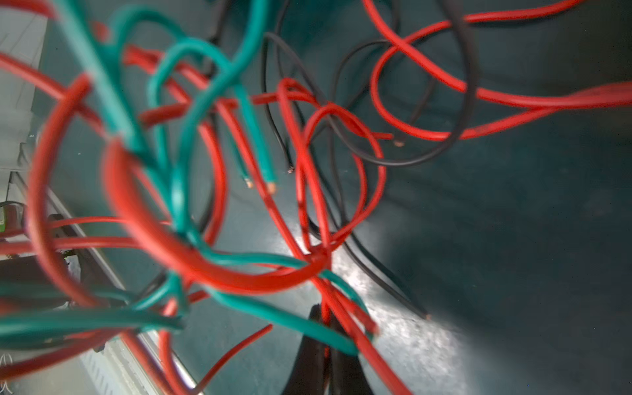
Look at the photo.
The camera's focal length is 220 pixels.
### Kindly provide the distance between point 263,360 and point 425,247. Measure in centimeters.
14.5

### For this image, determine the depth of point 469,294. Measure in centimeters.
11.6

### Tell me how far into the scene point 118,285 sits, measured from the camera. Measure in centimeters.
25.8

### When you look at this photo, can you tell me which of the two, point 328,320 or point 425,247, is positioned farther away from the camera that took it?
point 425,247

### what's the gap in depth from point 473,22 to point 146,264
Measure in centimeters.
11.8

